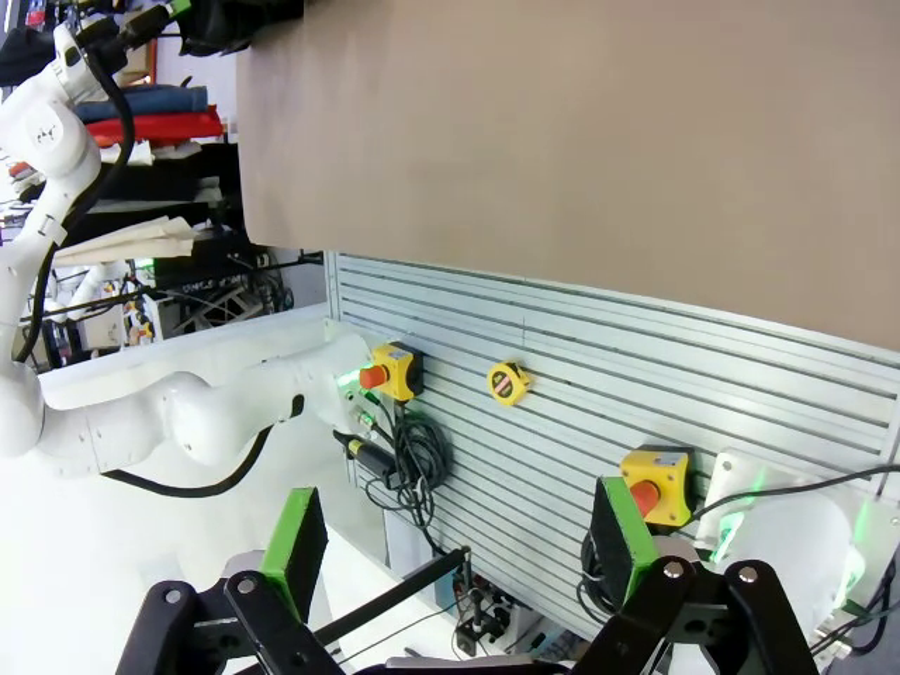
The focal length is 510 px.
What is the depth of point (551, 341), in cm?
65.9
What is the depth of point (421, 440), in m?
0.89
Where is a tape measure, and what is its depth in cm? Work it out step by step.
Position in the image: (508, 380)
Edge pixels: (492, 368), (522, 397)
Apparent size = sqrt((522 - 492)^2 + (397 - 368)^2) = 42 px
Physical size: about 6.1 cm
Depth = focal length * physical size / apparent size = 510 * 6.1 / 42 = 74.1 cm
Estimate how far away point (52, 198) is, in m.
0.58
